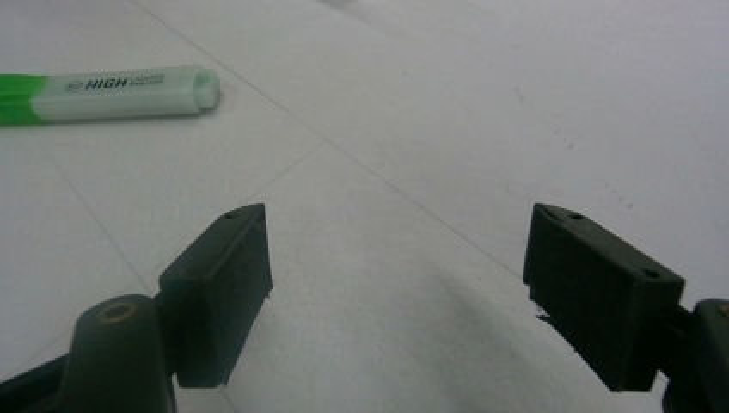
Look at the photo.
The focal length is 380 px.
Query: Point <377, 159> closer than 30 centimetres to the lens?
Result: Yes.
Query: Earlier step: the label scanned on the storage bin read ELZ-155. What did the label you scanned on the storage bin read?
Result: ELZ-155
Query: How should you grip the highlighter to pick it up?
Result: Close your jaws gently across the middle of its barrel, keeping it steady.
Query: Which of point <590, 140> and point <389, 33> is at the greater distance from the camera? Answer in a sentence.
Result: Comparing how far point <590, 140> and point <389, 33> are from the camera, the farther is point <389, 33>.
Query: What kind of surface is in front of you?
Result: A white surface with thin lines
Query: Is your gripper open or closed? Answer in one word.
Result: Open
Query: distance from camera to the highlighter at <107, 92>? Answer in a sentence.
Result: The highlighter at <107, 92> appears at a camera distance of 17.2 centimetres.
